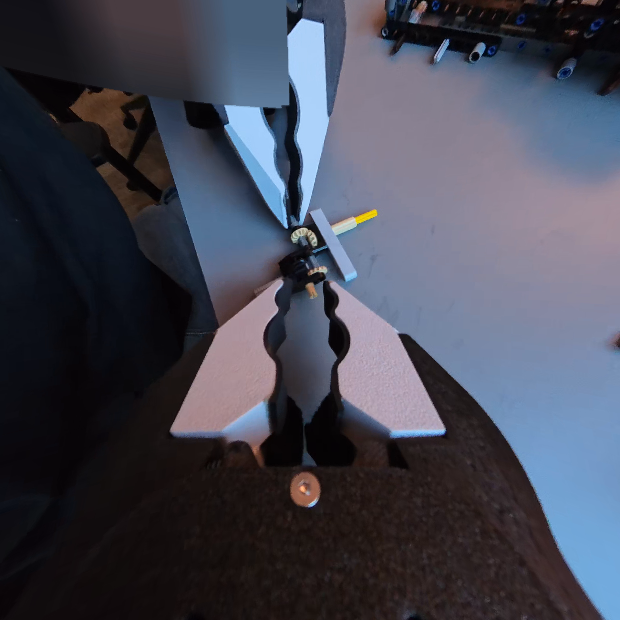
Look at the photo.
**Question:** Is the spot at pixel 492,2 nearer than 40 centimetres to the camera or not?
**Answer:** yes

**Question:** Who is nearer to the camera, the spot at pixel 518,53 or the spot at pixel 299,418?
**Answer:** the spot at pixel 299,418

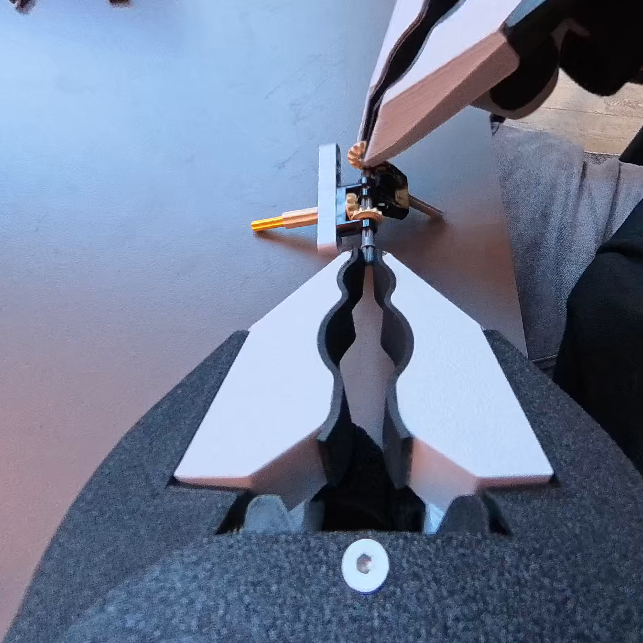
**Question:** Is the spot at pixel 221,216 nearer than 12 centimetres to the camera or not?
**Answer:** no

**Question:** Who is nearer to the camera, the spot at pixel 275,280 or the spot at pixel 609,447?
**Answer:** the spot at pixel 609,447

